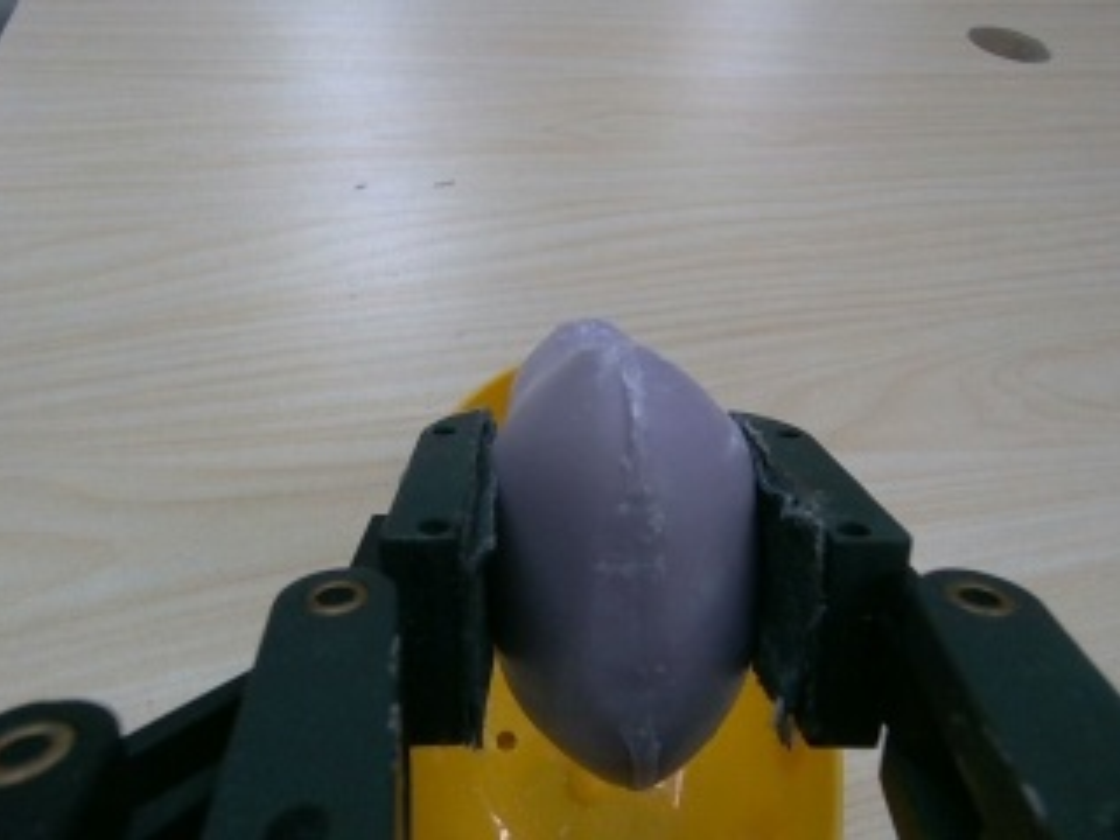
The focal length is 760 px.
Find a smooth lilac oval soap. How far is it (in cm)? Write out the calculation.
Location: (624, 575)
Opposite edges: (617, 781), (629, 341)
Span in pixels = √((629 - 617)² + (781 - 341)²) = 440 px
Physical span ≈ 4.8 cm
Depth = focal length · physical span / span in pixels = 760 · 4.8 / 440 = 8.3 cm
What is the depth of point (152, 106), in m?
0.330
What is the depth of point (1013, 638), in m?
0.063
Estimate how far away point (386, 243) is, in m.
0.284
